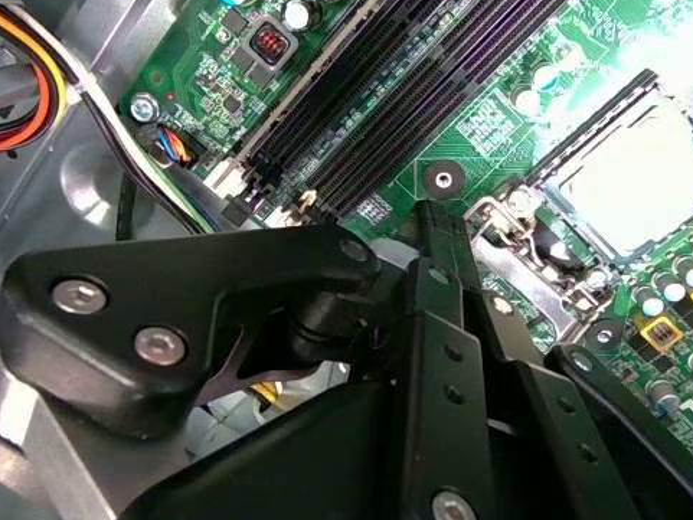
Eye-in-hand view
In this image, which is closer: pixel (65, 151) or the green board near (486, 131)?
green board near (486, 131)
Distance, the cpu near (644, 175) to the green board near (486, 131)? Answer in centimeters. Digits only.
4.4
What depth would a depth sensor at the camera report for the cpu near (644, 175)? Answer in centimeters. Digits only.
14.8
